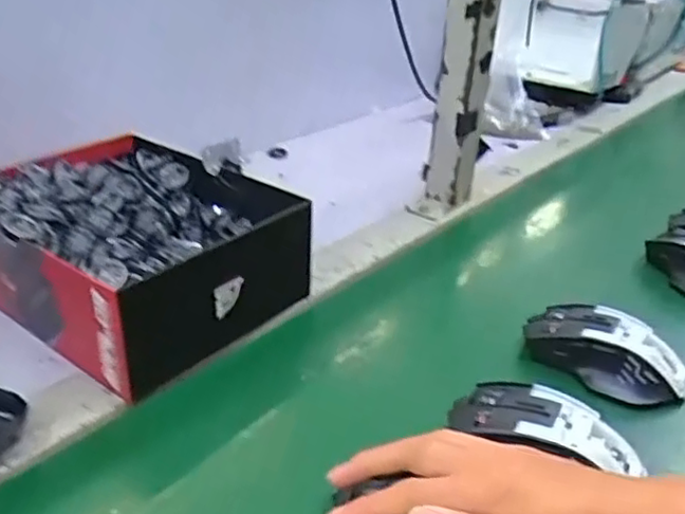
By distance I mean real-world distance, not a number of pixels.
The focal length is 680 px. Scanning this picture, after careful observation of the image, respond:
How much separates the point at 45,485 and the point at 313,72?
71.9cm

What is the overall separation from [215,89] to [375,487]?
2.597 ft

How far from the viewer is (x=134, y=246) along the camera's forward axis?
55.0cm

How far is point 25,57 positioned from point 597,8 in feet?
3.030

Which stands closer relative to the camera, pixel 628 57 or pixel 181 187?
pixel 181 187

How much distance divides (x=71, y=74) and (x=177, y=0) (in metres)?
0.215

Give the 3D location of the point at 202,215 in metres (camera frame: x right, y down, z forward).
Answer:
(-0.123, -0.037, 0.596)

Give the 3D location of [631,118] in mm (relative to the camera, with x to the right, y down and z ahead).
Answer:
(458, -219, 1094)

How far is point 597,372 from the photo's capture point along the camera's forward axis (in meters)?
0.482

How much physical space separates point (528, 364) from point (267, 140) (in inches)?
26.93

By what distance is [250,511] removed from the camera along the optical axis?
0.437 meters

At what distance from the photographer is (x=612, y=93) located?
110.2 cm

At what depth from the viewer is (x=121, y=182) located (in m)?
0.589

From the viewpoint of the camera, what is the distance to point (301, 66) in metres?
0.975

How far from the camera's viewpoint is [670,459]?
0.437m

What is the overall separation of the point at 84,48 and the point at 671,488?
36.64 inches

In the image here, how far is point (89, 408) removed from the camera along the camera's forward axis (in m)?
0.444

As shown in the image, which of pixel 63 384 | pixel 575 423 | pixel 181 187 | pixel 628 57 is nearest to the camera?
pixel 575 423

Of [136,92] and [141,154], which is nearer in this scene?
[141,154]

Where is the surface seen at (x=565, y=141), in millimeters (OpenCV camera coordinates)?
(311, -162, 963)

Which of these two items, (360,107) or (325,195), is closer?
(325,195)

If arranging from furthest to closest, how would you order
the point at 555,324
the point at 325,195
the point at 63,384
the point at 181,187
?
1. the point at 325,195
2. the point at 181,187
3. the point at 555,324
4. the point at 63,384

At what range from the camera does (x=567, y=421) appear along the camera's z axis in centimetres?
41.1
